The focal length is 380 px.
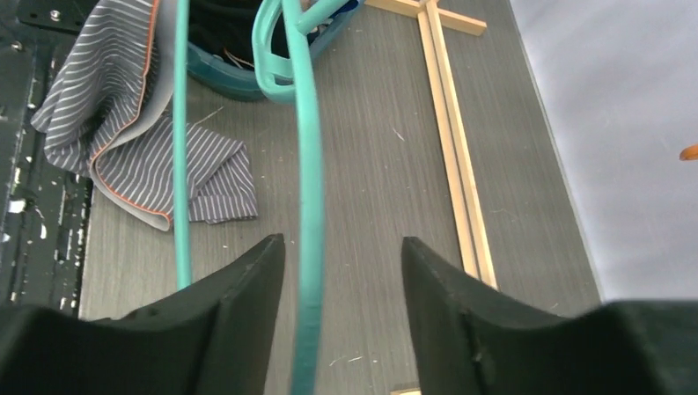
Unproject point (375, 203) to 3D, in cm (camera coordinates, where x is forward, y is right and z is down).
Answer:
(50.6, 3.5, 0.8)

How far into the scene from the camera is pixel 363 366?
425mm

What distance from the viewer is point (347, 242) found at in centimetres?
47.0

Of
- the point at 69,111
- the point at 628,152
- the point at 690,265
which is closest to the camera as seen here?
the point at 69,111

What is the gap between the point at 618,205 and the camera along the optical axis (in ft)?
2.012

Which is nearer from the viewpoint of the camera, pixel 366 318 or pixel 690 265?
pixel 366 318

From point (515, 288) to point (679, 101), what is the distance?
1.180 feet

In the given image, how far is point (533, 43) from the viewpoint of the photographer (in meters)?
0.769

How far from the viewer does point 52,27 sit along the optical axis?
1.356 feet

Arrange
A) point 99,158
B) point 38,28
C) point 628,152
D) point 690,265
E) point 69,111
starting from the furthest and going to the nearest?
point 628,152 > point 690,265 > point 38,28 > point 99,158 > point 69,111

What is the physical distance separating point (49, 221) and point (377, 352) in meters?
0.362

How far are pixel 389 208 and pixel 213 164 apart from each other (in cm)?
22.9

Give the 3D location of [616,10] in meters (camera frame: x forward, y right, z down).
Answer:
(0.627, 0.445, -0.310)

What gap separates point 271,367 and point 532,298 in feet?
1.259

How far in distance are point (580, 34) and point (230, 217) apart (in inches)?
26.99

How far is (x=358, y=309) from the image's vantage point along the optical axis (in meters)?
0.446

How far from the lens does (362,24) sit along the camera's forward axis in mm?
616

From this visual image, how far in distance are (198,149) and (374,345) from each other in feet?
0.989

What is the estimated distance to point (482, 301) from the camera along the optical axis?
82 millimetres

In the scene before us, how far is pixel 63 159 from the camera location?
365mm

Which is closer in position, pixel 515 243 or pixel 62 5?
pixel 62 5

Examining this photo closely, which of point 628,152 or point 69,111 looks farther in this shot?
point 628,152

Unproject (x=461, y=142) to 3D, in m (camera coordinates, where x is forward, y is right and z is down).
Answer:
(0.544, 0.161, -0.078)
